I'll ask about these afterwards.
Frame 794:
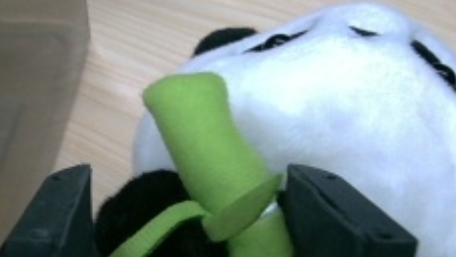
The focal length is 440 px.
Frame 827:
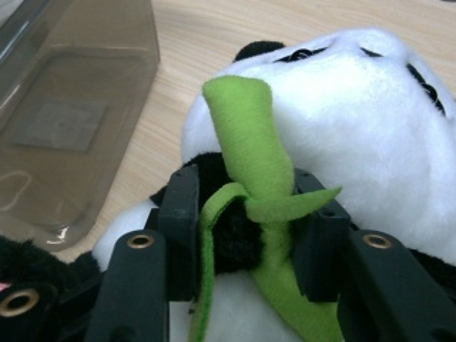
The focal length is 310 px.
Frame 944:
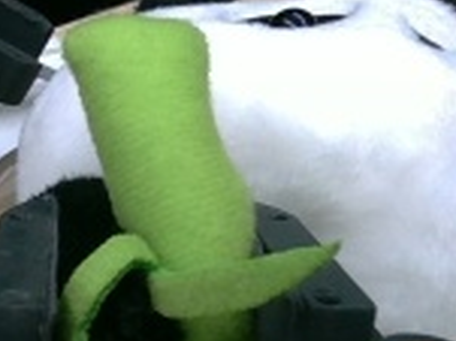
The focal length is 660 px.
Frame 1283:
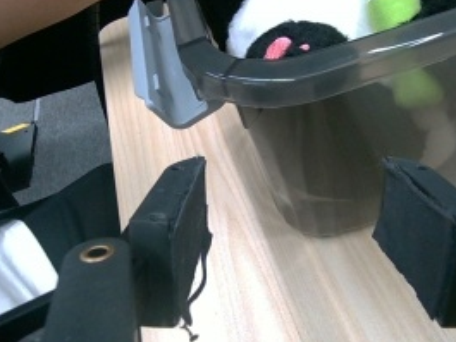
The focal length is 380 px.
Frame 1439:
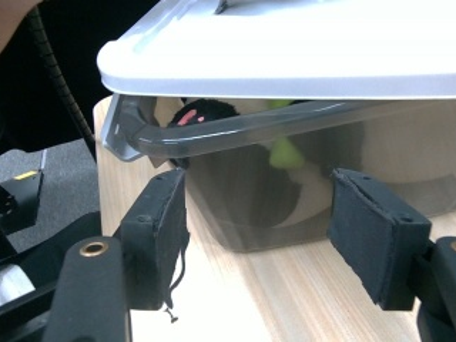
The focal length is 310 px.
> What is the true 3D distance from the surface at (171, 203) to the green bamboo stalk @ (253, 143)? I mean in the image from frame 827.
28 mm.
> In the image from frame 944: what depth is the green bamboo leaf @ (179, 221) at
86 mm.
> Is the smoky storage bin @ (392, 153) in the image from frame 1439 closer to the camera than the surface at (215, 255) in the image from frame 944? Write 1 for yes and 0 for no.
0
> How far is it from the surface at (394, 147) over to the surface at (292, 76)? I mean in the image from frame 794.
30 mm.
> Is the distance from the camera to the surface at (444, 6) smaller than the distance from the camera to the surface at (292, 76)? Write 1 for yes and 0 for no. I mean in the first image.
0
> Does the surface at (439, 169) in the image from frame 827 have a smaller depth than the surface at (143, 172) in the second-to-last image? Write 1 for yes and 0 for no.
1
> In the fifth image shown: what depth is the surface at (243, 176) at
159 mm.
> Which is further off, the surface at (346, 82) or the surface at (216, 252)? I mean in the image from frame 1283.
The surface at (216, 252).
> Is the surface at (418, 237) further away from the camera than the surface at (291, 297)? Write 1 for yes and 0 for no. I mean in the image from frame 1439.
0
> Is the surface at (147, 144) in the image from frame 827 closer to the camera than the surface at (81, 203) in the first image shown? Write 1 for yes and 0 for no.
0
